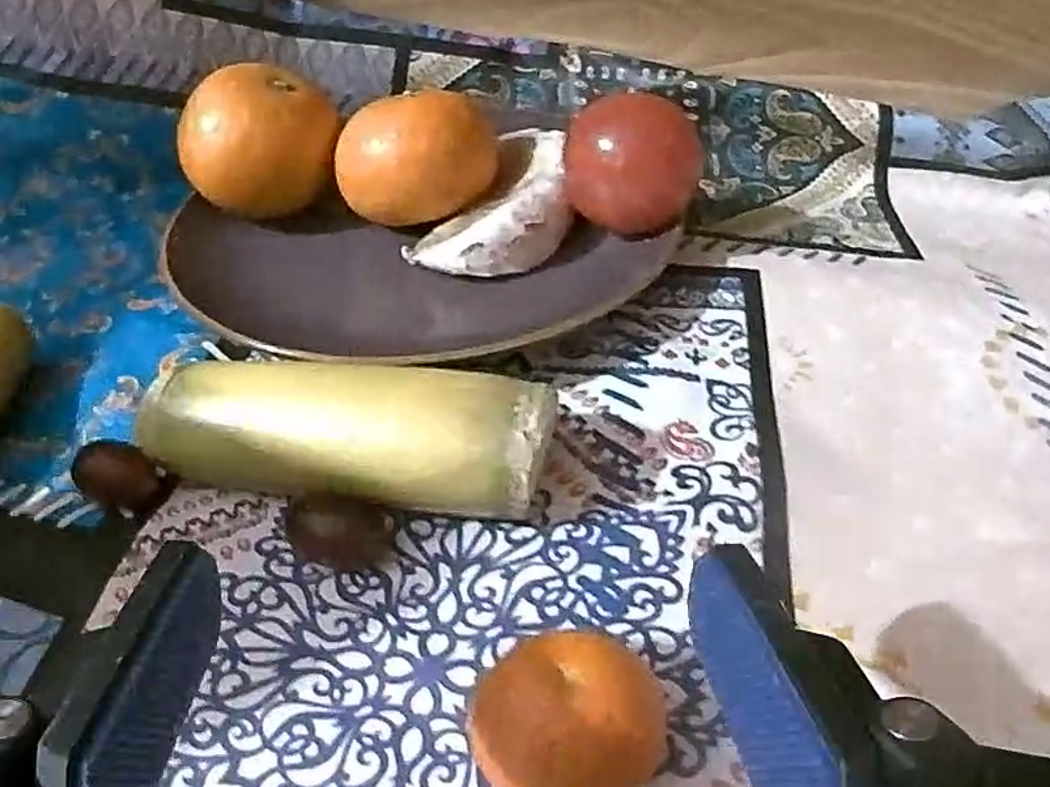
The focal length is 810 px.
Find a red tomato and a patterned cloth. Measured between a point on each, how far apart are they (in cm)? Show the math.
Red tomato: at (637, 161), depth ~ 25.5 cm
Patterned cloth: at (1021, 450), depth ~ 19.8 cm
Gap in the image plane ~ 14.4 cm
Depth gap = 25.5 - 19.8 = 5.7 cm
Straight-line distance = sqrt(gap in the image plane**2 + depth gap**2) = sqrt(14.4**2 + 5.7**2) = 15.5 cm
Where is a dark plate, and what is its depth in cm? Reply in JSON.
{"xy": [317, 285], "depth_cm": 28.3}
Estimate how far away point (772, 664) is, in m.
0.08
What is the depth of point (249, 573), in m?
0.19
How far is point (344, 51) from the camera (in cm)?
37.4
